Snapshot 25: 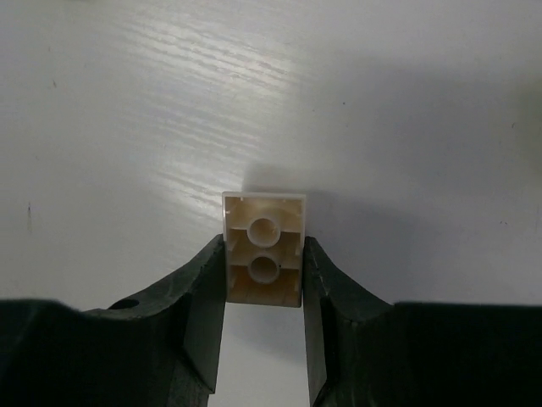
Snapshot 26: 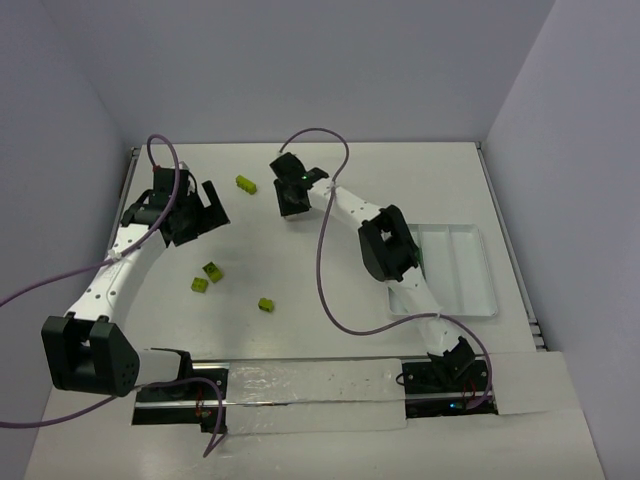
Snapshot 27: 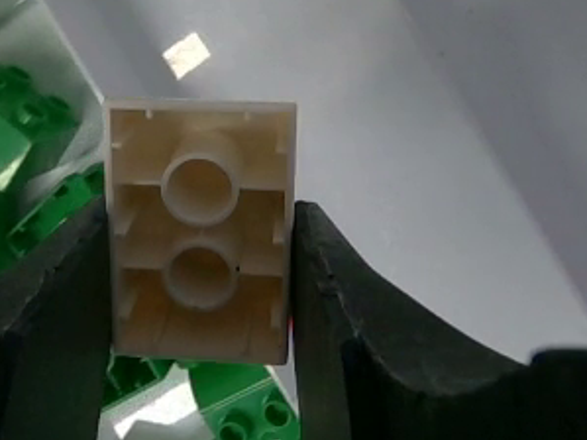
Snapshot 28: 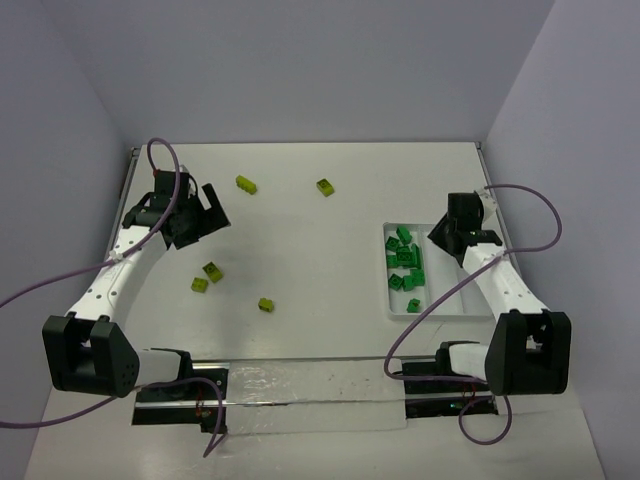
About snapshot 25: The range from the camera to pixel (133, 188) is 14.6 cm.
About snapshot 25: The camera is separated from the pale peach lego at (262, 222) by 13.0 cm.
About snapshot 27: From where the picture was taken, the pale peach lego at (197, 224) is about 13.4 cm away.
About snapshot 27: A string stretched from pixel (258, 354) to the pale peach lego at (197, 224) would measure 2.6 cm.
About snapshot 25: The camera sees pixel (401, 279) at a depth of 14.5 cm.
